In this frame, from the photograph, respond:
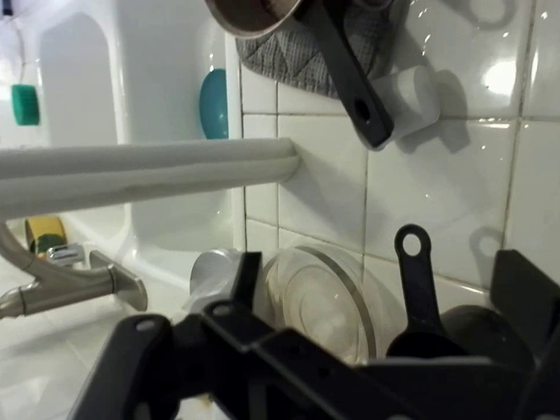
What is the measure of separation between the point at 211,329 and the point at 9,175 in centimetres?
20.7

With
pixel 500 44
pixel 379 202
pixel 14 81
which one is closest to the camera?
pixel 500 44

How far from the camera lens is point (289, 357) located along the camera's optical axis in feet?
0.29

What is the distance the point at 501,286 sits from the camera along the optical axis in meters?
0.15

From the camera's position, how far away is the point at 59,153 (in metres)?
0.28

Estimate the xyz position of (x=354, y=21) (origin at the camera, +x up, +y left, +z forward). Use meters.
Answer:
(0.140, -0.056, 0.316)

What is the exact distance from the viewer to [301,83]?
37.8 centimetres

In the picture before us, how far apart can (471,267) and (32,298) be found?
2.362 ft

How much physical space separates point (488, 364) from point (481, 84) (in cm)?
21.9

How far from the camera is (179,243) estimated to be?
2.720 ft

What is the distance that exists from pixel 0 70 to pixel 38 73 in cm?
37.1

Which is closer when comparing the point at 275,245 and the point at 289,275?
the point at 289,275

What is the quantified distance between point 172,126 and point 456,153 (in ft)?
2.17

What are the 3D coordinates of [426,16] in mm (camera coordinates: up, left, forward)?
(130, -99, 284)

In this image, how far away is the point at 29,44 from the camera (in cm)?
113.6

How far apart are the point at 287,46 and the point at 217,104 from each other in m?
0.44

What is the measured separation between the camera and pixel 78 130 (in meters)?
1.05

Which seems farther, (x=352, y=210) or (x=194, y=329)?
(x=352, y=210)

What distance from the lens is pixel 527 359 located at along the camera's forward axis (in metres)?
0.24

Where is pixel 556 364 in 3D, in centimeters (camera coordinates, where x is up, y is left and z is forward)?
(-3.1, -5.6, 8.4)

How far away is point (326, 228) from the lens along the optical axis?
39.1cm

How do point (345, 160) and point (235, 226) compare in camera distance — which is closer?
point (345, 160)

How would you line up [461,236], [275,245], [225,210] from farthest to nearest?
[225,210] → [275,245] → [461,236]
